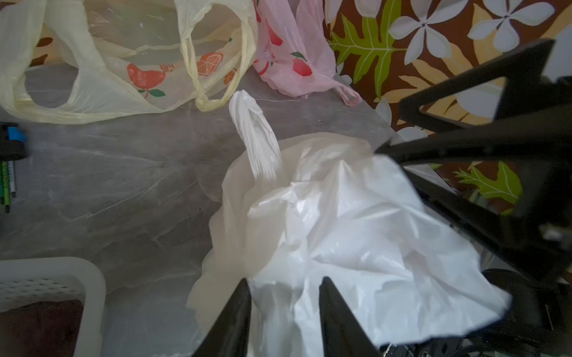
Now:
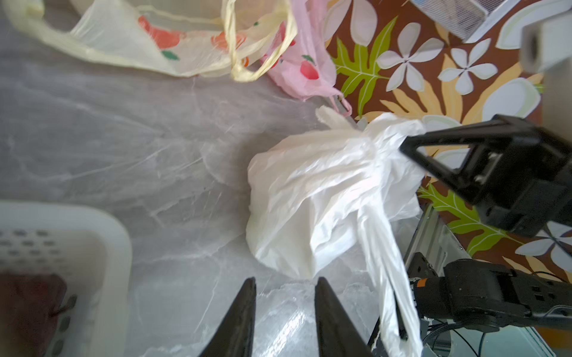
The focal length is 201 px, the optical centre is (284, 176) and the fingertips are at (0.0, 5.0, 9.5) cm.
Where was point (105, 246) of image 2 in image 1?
[83, 286]
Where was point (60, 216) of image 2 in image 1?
[53, 267]
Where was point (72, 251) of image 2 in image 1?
[74, 286]
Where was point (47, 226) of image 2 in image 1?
[44, 275]
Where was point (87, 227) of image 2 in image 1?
[69, 273]
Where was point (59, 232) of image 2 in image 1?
[55, 278]
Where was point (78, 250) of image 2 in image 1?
[77, 286]
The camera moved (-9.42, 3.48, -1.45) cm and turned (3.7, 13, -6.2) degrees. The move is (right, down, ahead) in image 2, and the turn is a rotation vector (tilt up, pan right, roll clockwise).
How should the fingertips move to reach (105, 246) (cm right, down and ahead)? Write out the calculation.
Same point in image 1: (83, 286)
Lens distortion: small
Corrected for the turn = (83, 286) rotated by (-3.7, -13, 6.2) degrees = (-70, 312)
Disparity in x = -70 − 105 = -175 px
Pixels from centre = -70 − 284 = -354 px
Depth = (focal length × move right − pixels from centre × move ahead) / disparity = (201 × (-9.42) − (-354) × (-1.45)) / (-175) = (-1893.42 − 513.3) / (-175) = -2406.72 / (-175) = 13.8 cm
Right of the camera ≈ -12.4 cm
Down from the camera ≈ 4.5 cm
Offset = (right, down, depth) − fingertips = (-12.4, 4.5, 13.8) − (0.0, 5.0, 9.5) = (-12.4, -0.5, 4.3) cm
Is that point where the fingertips would close? no
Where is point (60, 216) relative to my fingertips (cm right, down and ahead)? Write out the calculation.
Same point in image 1: (53, 267)
Lens distortion: small
Corrected for the turn = (53, 267) rotated by (-3.7, -13, 6.2) degrees = (-123, 285)
Disparity in x = -123 − 60 = -183 px
Pixels from centre = -123 − 284 = -407 px
Depth = (focal length × move right − pixels from centre × move ahead) / disparity = (201 × (-9.42) − (-407) × (-1.45)) / (-183) = (-1893.42 − 590.15) / (-183) = -2483.57 / (-183) = 13.6 cm
Right of the camera ≈ -15.2 cm
Down from the camera ≈ 2.5 cm
Offset = (right, down, depth) − fingertips = (-15.2, 2.5, 13.6) − (0.0, 5.0, 9.5) = (-15.2, -2.5, 4.1) cm
Is that point where the fingertips would close? no
